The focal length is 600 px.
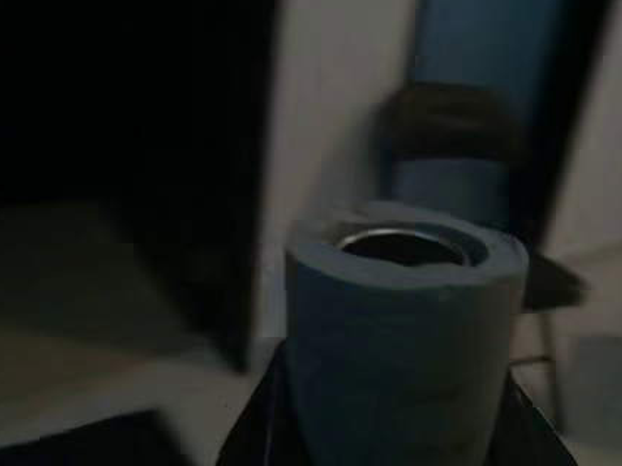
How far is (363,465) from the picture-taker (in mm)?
65

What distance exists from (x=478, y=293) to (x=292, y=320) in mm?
21

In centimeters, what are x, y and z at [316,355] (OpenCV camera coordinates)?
(0.0, 1.3, 6.6)

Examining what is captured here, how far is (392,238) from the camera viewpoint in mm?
79

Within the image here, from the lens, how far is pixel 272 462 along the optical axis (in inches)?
2.64

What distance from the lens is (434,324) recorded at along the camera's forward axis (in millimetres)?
61

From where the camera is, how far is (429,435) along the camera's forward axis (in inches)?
2.50

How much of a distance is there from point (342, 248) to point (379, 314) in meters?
0.01

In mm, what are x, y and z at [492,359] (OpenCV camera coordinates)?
(20, 14, 65)

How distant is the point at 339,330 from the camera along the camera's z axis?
0.06m

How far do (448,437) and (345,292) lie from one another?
0.02m

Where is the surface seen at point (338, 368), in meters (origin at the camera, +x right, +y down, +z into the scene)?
(0.003, 0.014, 0.064)

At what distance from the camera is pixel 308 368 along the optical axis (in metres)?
0.07

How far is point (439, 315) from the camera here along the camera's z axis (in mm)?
61

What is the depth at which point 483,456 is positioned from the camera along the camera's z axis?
2.64 inches

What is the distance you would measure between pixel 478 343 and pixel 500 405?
0.039ft

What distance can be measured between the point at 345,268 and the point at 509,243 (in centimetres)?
2.4
